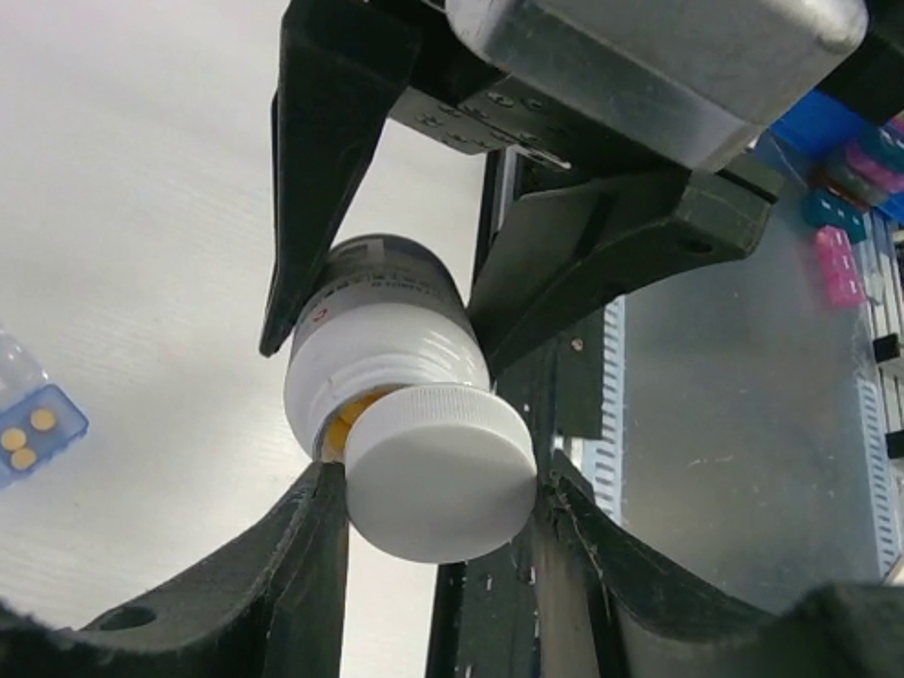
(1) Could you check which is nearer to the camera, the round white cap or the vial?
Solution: The round white cap
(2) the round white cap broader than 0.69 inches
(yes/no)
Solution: Yes
